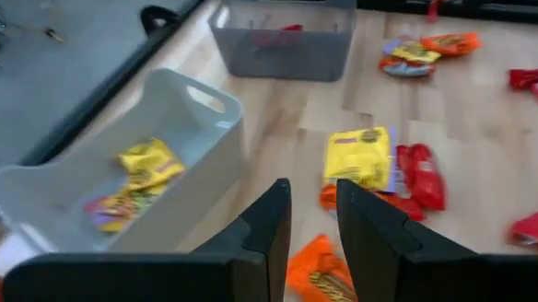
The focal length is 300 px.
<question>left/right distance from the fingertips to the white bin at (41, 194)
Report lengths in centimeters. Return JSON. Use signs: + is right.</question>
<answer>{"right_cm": -24.6}</answer>
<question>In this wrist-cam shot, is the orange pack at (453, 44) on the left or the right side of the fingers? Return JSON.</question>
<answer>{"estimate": "right"}</answer>
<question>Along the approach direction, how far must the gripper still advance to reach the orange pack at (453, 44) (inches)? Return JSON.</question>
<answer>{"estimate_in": 14.9}</answer>
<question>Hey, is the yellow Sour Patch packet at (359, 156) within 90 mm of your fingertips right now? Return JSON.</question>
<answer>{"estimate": false}</answer>
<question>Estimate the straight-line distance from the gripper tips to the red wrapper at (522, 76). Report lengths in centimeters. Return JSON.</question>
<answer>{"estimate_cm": 43.2}</answer>
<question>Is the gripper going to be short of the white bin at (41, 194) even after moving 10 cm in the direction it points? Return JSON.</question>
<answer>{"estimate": true}</answer>
